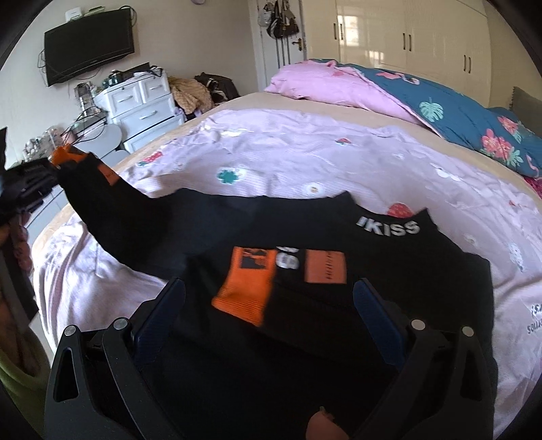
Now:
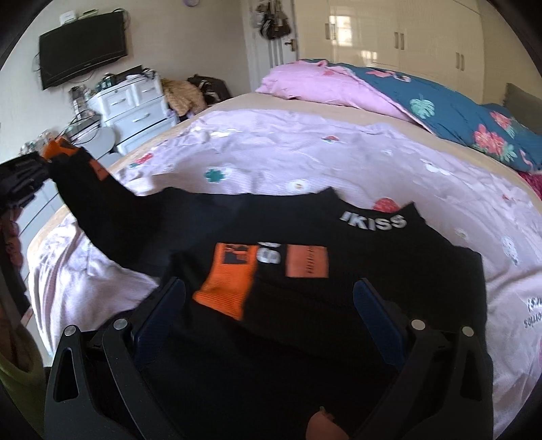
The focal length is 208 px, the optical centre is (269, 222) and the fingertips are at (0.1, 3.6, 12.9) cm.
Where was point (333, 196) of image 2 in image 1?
[349, 201]
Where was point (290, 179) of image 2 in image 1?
[304, 182]
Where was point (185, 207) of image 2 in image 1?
[198, 209]
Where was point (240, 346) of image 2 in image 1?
[260, 352]
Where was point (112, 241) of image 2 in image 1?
[120, 241]
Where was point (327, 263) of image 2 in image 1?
[344, 268]
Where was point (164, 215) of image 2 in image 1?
[176, 217]
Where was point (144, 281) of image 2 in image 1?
[156, 285]
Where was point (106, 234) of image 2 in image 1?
[114, 235]
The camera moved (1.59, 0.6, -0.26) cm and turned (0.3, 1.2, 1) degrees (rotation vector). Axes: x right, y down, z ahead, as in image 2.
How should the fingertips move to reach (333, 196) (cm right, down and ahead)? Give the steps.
Same point in image 1: (349, 201)
Lens distortion: too large to triangulate
Depth by eye ~ 28.8 cm
Right of the camera ~ 9.2 cm
Down from the camera ~ -3.8 cm
Offset = (right, down, depth) - fingertips = (9.2, -3.8, 28.8) - (0.1, 3.6, 12.9) = (9.1, -7.4, 15.9) cm
If I closed now, would that point be between the fingertips? no
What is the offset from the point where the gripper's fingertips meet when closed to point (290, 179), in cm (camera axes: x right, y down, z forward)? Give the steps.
Same point in image 1: (304, 182)
Lens distortion: small
With the camera's turn undone = (304, 182) rotated by (-0.3, -1.2, -1) degrees = (299, 183)
Shift in x = 299 - 290 = 9 px, too small to triangulate
Depth by eye ~ 35.8 cm
Right of the camera ~ 3.6 cm
Down from the camera ~ -7.6 cm
Offset = (right, down, depth) - fingertips = (3.6, -7.6, 35.8) - (0.1, 3.6, 12.9) = (3.5, -11.2, 22.9) cm
If I closed now, would that point be between the fingertips? no
